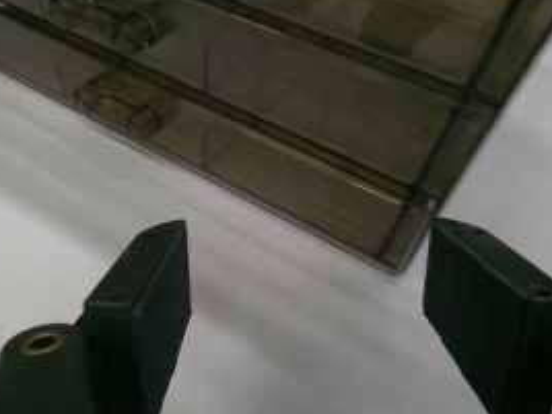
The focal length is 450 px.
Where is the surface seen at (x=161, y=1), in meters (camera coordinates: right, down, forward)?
(-0.033, -0.059, 0.129)

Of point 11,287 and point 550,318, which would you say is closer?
point 550,318

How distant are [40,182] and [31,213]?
0.048 feet

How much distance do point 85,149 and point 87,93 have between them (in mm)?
23

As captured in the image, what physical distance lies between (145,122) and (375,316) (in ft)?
0.339

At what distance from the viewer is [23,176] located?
0.164 meters

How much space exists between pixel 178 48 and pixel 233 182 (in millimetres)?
50

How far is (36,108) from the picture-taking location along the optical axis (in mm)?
188

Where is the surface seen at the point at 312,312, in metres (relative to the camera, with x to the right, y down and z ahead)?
(0.011, 0.034, 0.142)

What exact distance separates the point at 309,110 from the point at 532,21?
5.8 centimetres

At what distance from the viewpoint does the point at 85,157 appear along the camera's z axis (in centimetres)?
17.3

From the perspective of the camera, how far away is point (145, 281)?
0.070 metres

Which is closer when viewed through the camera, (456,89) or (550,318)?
(550,318)

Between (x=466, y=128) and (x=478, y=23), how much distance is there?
0.080ft

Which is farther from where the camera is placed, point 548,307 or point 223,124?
point 223,124

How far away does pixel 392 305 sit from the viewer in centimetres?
14.7

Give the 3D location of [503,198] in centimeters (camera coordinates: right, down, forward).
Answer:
(9.4, -0.3, 18.5)

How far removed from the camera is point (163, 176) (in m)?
0.171

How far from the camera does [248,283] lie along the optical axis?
14.6cm

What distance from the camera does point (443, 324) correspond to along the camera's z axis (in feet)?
0.283

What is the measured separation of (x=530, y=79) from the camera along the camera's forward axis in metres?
0.247

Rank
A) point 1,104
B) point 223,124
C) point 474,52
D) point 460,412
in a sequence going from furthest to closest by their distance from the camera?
point 1,104, point 223,124, point 460,412, point 474,52

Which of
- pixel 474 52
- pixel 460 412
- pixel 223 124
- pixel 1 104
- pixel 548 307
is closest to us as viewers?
pixel 548 307
